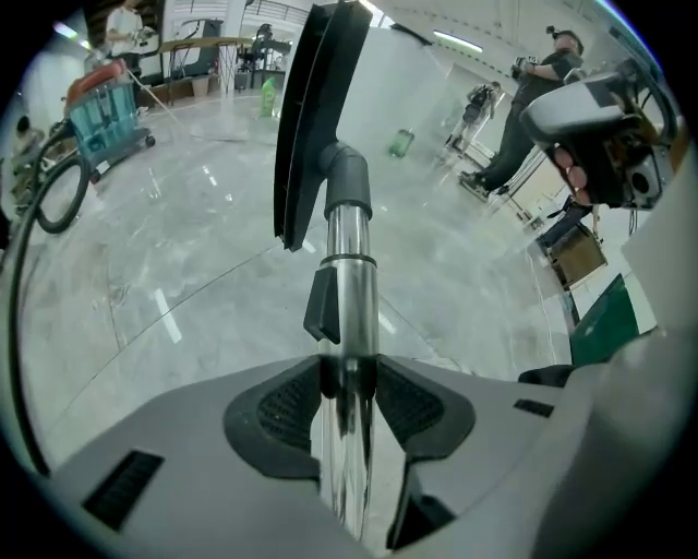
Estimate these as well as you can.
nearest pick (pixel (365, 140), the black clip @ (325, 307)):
the black clip @ (325, 307)
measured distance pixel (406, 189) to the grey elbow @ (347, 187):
56.3 centimeters
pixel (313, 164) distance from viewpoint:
12.0 centimeters
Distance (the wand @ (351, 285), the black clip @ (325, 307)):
2.1 centimeters
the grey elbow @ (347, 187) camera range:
11.2 centimeters
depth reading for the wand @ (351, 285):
10.3 centimeters
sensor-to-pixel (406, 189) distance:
55.7 centimeters
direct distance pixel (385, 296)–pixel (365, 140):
80.3 centimeters
